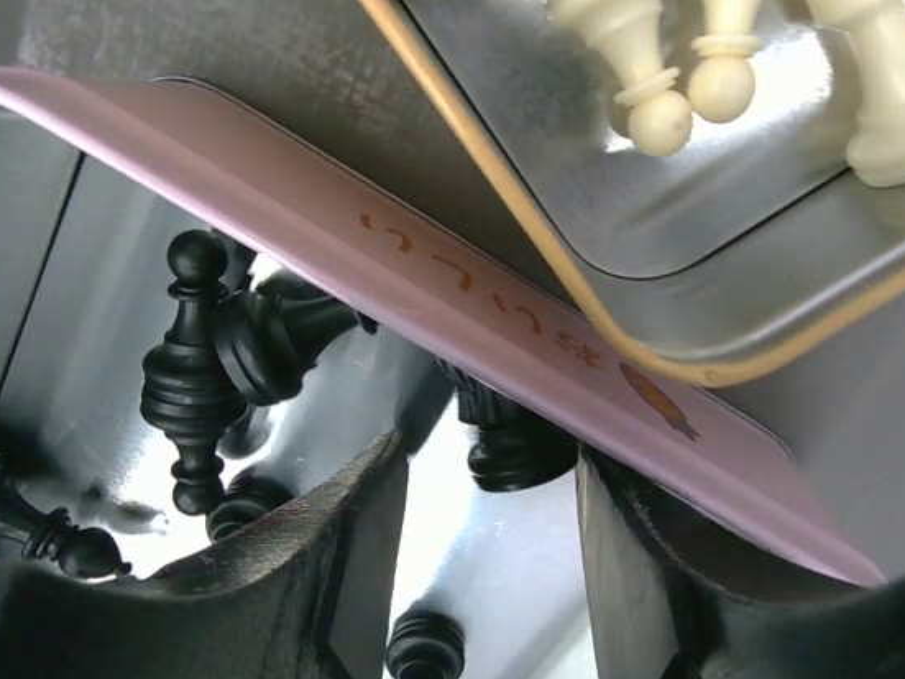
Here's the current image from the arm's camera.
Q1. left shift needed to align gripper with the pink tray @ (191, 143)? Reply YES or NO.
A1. YES

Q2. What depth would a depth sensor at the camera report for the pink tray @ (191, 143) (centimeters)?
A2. 9.4 centimetres

